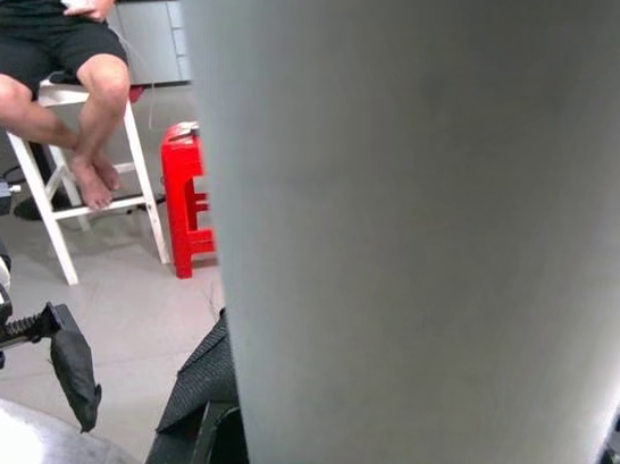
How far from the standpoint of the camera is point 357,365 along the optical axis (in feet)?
0.171

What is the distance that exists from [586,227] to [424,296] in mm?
17

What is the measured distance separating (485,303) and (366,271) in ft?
0.041

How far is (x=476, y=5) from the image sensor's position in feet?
0.120

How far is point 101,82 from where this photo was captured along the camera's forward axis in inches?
45.49

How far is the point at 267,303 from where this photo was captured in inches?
2.16

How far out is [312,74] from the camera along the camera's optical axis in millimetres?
42

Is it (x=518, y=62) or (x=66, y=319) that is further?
(x=66, y=319)

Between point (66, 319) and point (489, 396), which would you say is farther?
point (66, 319)

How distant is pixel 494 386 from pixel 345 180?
1.14 inches

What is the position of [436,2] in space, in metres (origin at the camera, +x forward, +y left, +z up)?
(0.037, -0.010, 0.019)

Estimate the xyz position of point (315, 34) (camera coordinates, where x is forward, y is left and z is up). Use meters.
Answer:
(0.040, 0.000, 0.018)

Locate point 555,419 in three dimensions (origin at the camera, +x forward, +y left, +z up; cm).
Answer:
(5.4, -3.0, -2.3)

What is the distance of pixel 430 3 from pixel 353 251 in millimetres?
24

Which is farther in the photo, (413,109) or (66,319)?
(66,319)

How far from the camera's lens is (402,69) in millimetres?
39

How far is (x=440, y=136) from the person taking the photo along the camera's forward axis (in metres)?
0.040

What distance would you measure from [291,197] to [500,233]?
0.021m

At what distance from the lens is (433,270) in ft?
0.148

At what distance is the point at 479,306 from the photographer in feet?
0.152
